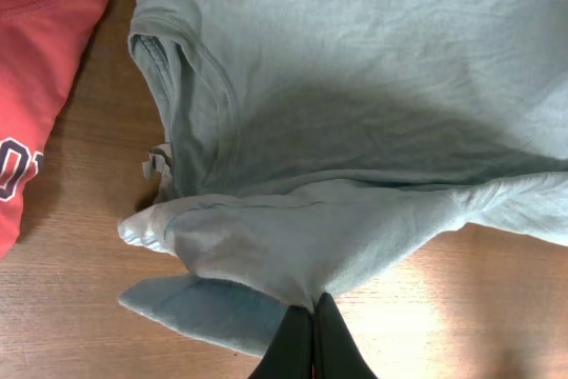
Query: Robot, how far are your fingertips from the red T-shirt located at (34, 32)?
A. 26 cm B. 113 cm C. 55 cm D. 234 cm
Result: A.
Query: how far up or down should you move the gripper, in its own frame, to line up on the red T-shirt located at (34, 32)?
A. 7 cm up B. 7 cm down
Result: A.
